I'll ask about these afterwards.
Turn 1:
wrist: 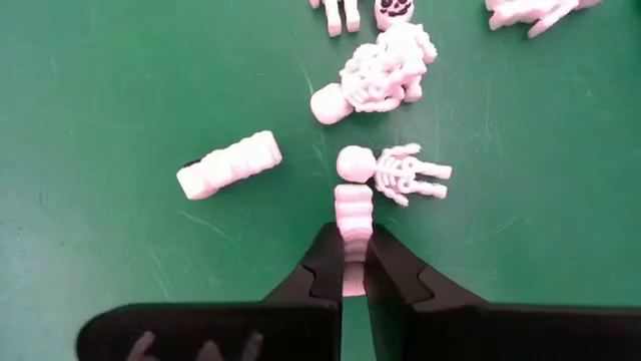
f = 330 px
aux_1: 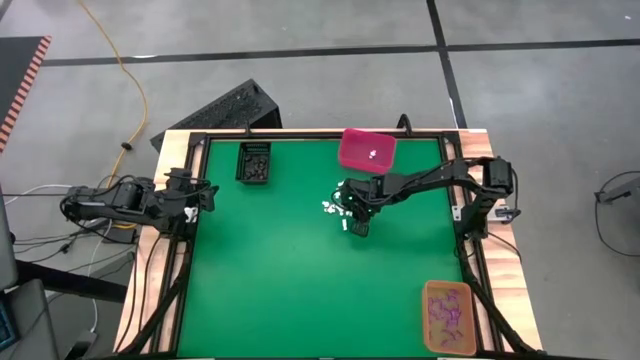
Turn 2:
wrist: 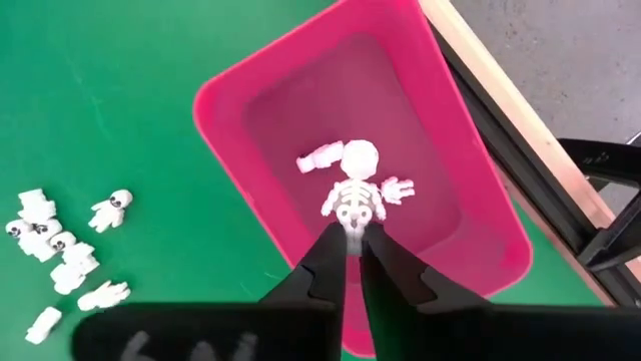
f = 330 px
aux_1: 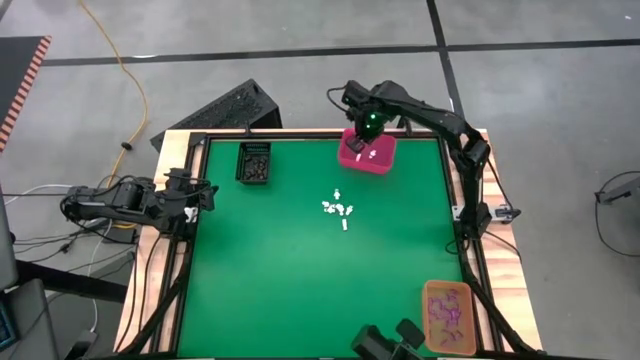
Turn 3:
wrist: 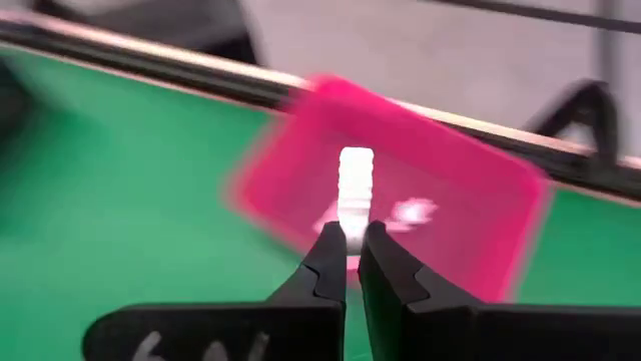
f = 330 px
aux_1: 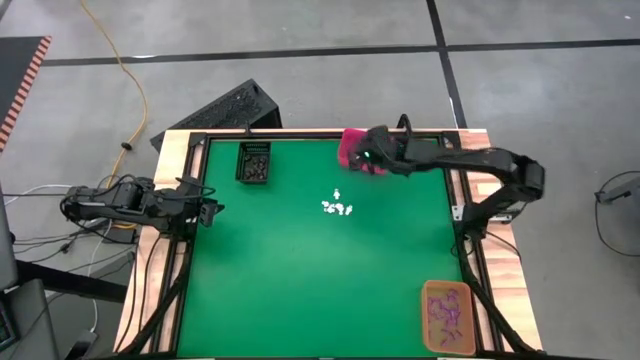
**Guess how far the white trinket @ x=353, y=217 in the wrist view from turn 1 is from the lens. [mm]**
100 mm.

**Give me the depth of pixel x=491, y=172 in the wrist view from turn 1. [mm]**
106 mm.

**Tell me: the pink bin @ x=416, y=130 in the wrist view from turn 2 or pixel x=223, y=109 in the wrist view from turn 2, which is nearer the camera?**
Pixel x=223, y=109 in the wrist view from turn 2.

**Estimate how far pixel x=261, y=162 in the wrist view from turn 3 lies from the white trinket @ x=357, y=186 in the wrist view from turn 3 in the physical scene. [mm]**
148 mm.

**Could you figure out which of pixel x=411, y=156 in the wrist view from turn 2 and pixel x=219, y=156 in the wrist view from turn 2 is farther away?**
Pixel x=411, y=156 in the wrist view from turn 2.

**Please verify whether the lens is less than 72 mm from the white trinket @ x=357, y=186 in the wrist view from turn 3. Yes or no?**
No.

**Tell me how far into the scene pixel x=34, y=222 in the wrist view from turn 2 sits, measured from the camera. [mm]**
235 mm.

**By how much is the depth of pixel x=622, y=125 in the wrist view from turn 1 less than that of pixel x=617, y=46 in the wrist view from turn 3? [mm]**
1058 mm.

